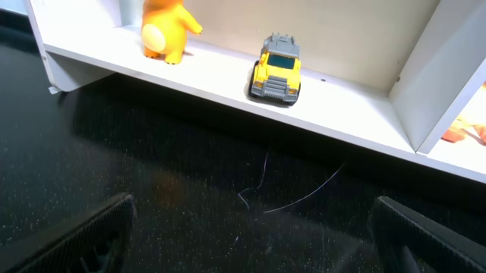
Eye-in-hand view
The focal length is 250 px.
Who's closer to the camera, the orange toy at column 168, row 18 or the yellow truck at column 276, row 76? The yellow truck
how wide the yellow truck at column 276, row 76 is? 2 inches
